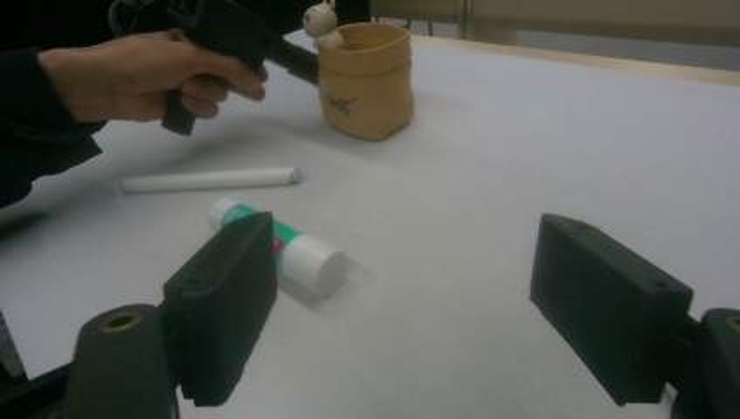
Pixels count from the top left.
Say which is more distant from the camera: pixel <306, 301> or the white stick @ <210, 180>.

the white stick @ <210, 180>

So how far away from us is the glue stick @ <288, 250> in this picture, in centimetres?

It's 20.0 centimetres away.

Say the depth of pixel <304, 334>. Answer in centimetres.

Pixel <304, 334> sits about 18.7 centimetres away.

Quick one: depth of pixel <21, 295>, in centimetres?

It's roughly 22.6 centimetres from the lens.

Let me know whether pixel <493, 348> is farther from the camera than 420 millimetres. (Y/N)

N

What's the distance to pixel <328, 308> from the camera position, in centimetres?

Around 19.8 centimetres.

